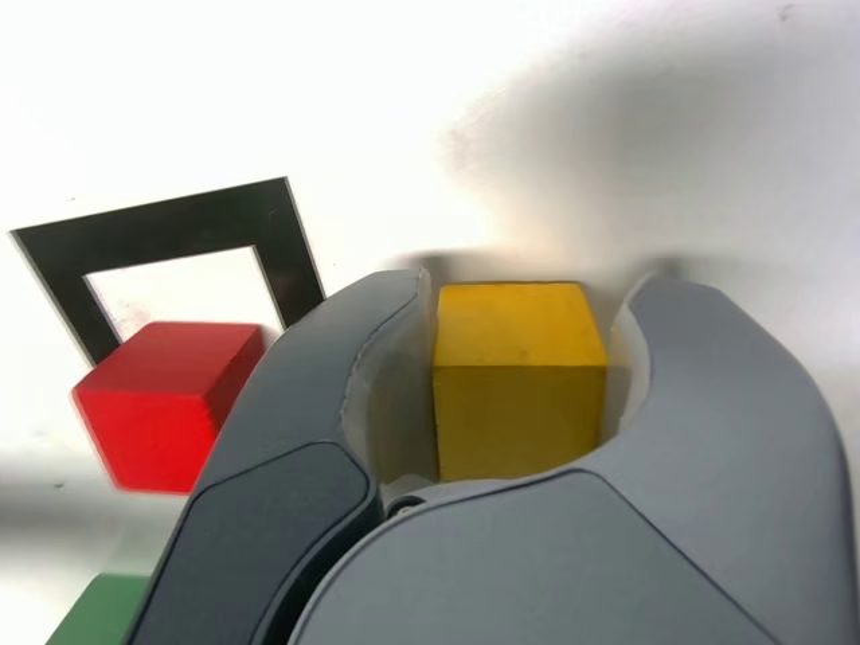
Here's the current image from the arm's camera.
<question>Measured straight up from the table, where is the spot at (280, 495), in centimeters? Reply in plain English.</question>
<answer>The spot at (280, 495) is 9.8 centimetres above the table.</answer>
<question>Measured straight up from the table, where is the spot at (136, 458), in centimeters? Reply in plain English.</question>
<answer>Relative to the table, the height of the spot at (136, 458) is 4.0 centimetres.</answer>
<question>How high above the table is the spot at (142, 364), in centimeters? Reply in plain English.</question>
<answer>The spot at (142, 364) is 2.6 centimetres above the table.</answer>
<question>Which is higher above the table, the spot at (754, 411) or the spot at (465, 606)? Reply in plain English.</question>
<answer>Of the spot at (754, 411) and the spot at (465, 606), the spot at (465, 606) is higher.</answer>
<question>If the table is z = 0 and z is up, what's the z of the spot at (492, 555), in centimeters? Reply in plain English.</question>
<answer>Relative to the table, the height of the spot at (492, 555) is 10.8 centimetres.</answer>
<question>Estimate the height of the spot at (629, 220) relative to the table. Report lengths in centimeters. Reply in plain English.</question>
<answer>The spot at (629, 220) is 0.0 centimetres above the table.</answer>
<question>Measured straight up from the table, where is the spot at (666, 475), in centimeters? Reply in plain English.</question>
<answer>The spot at (666, 475) is 9.7 centimetres above the table.</answer>
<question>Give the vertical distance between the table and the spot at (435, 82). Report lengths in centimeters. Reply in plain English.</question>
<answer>Relative to the table, the height of the spot at (435, 82) is 0.0 centimetres.</answer>
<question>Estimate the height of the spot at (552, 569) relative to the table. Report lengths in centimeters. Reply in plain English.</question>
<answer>The spot at (552, 569) is 10.9 centimetres above the table.</answer>
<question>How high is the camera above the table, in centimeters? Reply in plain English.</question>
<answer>The camera is 14.4 centimetres above the table.</answer>
